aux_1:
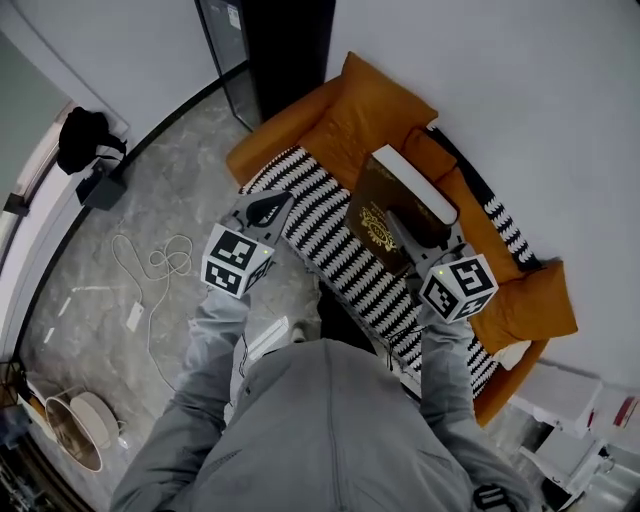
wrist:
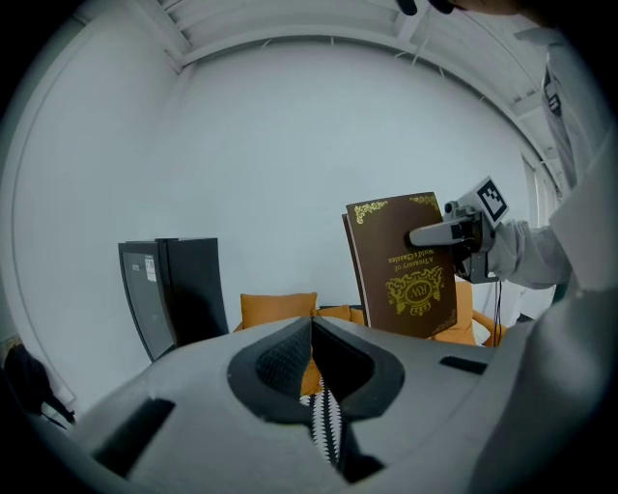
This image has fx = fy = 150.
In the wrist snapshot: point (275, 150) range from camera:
28.0 in
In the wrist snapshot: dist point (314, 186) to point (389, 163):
17.9 in
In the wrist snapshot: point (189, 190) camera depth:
28.1 in
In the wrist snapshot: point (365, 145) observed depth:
27.4 in
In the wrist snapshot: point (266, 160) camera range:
28.2 in
